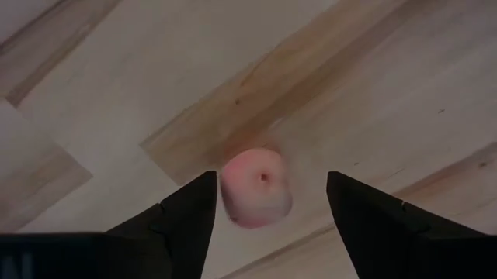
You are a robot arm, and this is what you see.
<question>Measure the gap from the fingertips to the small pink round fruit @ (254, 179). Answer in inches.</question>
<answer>0.7 in</answer>
